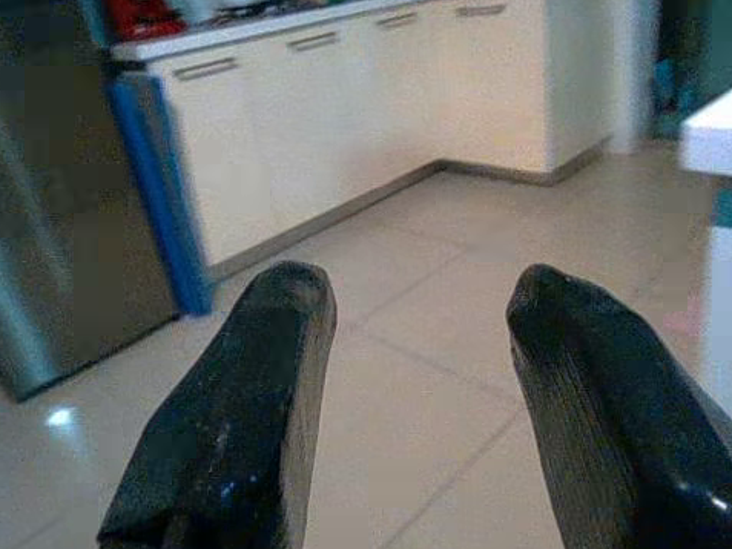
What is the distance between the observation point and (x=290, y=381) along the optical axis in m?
0.067

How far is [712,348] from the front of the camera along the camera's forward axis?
461 millimetres

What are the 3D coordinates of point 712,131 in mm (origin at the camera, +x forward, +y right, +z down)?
(380, 217, -90)

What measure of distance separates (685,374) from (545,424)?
0.025 meters

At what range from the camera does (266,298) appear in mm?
80

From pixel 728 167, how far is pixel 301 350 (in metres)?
0.396

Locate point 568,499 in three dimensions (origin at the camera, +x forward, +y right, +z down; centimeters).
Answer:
(8.2, 2.6, 2.9)

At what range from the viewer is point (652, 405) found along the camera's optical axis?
65 mm

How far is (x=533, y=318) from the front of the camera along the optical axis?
0.300 ft

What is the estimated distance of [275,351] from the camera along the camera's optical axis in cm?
7.1

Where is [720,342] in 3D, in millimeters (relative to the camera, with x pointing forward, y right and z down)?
(455, 261, 50)

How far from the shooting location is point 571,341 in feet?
0.252

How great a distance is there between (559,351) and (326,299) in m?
0.033

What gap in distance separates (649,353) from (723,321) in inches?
17.27

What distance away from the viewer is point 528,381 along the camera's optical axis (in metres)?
0.099

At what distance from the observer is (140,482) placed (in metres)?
0.062

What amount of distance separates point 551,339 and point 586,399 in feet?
0.046
